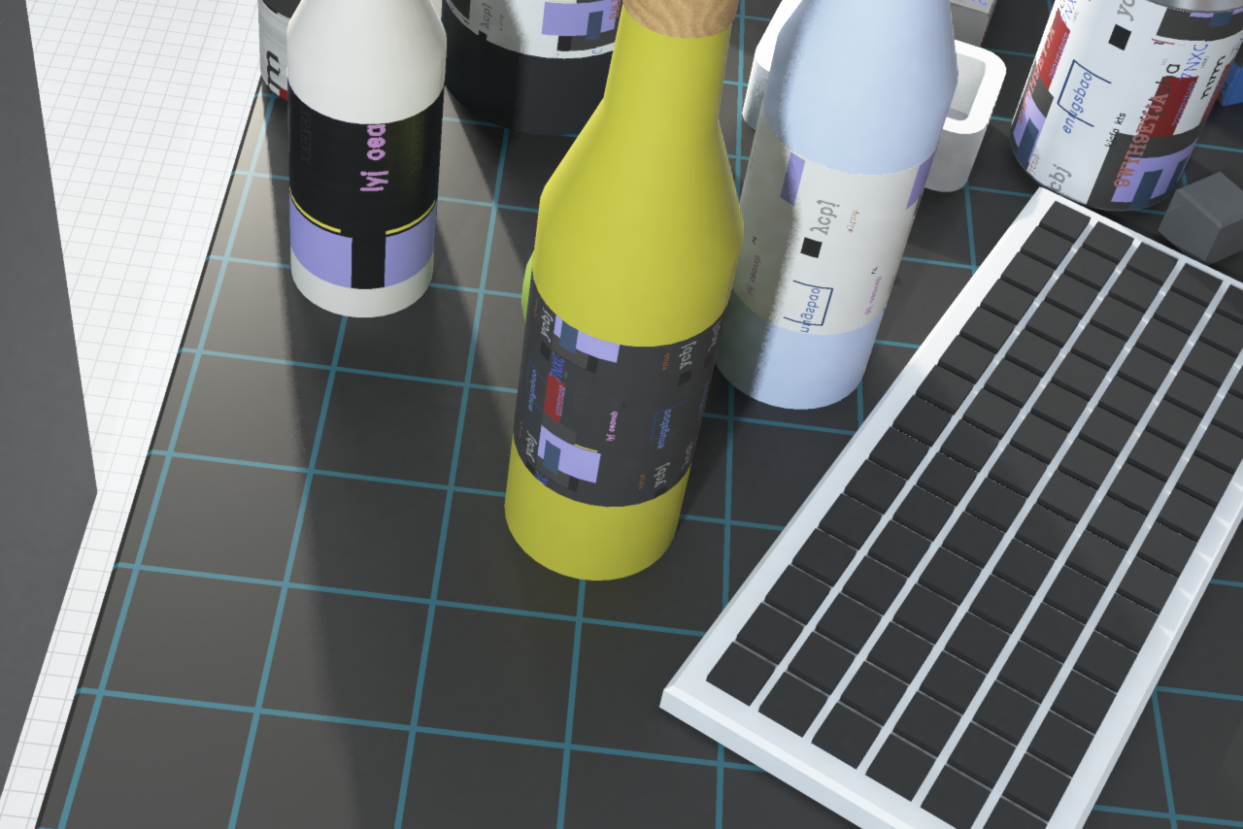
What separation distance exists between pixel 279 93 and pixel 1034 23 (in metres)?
0.35

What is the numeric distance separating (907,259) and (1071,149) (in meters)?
0.08

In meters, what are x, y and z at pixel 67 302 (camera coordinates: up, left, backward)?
(0.089, 0.437, -1.477)

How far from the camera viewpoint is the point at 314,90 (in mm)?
618

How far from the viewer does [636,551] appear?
0.62 m

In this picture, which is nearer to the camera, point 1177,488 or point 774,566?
point 774,566

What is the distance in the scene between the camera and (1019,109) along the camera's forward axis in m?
0.79

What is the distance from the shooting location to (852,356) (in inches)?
26.56

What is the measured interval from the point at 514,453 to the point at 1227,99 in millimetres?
409

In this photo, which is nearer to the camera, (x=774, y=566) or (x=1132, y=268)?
(x=774, y=566)

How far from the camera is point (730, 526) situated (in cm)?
64.8

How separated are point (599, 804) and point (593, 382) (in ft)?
0.42

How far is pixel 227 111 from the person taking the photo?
2.02 m

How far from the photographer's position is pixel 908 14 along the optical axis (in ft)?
1.87

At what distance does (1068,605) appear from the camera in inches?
24.47

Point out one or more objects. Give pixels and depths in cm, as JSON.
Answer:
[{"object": "block", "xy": [1206, 219], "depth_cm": 75.1}]

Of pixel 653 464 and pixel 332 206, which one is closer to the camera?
pixel 653 464

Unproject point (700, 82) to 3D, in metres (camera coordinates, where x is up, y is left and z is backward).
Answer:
(0.087, -0.021, -0.489)
